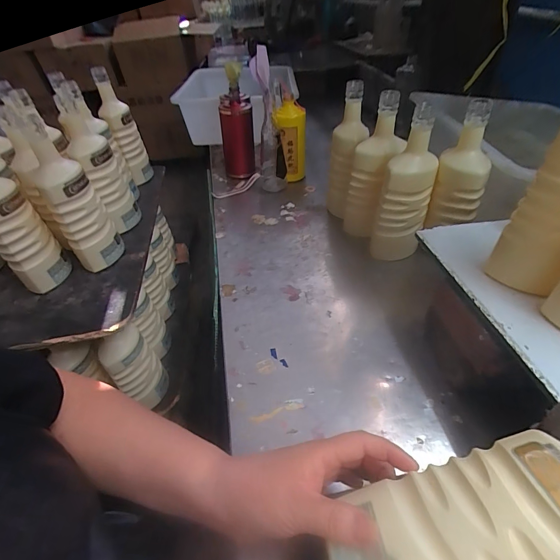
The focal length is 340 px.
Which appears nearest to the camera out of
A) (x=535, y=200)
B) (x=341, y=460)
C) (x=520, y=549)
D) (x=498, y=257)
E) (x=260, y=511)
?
(x=520, y=549)

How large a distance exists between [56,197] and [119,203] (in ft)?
0.500

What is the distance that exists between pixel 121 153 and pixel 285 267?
17.26 inches

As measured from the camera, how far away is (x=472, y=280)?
406mm

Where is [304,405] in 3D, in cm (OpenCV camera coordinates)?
(3.1, 15.6, 41.9)

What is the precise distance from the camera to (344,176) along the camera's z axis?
65.1 cm

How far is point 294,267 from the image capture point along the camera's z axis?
631mm

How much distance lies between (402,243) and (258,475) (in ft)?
1.563

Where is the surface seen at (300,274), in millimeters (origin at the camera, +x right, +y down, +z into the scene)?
(37, -9, 612)

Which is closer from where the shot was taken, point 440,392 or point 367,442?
point 367,442

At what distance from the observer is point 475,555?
0.194m

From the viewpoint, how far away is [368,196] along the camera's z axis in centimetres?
62.6

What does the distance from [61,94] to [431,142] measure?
594mm

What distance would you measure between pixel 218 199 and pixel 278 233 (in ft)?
0.640

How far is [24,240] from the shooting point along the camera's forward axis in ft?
1.676

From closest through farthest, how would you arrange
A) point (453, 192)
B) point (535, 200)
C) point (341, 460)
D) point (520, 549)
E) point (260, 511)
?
point (520, 549)
point (260, 511)
point (341, 460)
point (535, 200)
point (453, 192)

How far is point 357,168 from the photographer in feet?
1.995

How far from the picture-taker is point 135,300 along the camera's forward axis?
0.549 m

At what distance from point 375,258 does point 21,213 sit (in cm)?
58.2

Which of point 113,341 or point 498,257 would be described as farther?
point 113,341

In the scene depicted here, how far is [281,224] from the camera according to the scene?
0.737m

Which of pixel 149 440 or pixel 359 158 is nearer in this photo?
pixel 149 440

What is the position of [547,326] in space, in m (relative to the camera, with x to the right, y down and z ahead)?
(0.275, 0.047, 0.344)
